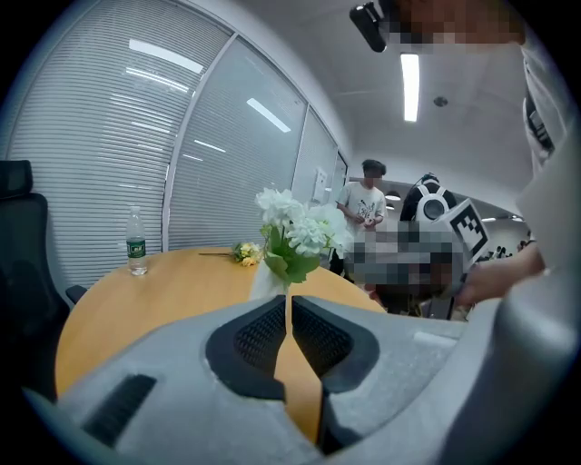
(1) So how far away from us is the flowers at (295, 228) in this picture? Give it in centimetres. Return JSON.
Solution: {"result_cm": 15}
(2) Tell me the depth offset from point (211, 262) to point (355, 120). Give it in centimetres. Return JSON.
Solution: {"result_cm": 191}
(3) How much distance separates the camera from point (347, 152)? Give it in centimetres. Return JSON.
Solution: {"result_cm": 268}
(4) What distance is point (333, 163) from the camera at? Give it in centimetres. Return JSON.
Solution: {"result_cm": 222}
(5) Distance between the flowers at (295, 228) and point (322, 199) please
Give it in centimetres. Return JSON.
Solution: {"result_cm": 216}
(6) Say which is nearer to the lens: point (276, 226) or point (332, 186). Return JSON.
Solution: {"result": "point (276, 226)"}
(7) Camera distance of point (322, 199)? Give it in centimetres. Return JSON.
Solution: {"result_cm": 218}
